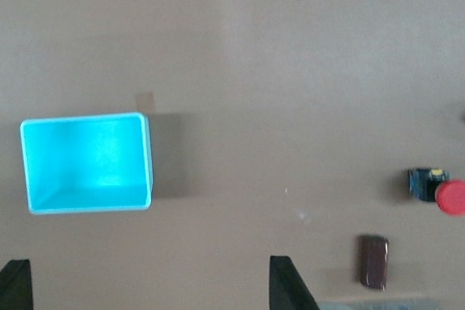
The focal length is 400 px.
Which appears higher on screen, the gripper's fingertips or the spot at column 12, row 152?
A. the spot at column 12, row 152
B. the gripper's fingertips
A. the spot at column 12, row 152

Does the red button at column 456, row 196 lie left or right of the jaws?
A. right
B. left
A. right

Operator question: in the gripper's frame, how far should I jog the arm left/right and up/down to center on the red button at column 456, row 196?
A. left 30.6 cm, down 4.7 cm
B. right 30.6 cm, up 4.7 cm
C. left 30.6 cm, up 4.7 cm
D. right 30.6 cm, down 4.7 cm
D. right 30.6 cm, down 4.7 cm

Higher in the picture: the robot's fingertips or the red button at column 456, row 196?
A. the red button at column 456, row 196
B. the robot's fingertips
A. the red button at column 456, row 196

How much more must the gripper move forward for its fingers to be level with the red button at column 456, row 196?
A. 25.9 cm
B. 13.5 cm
A. 25.9 cm

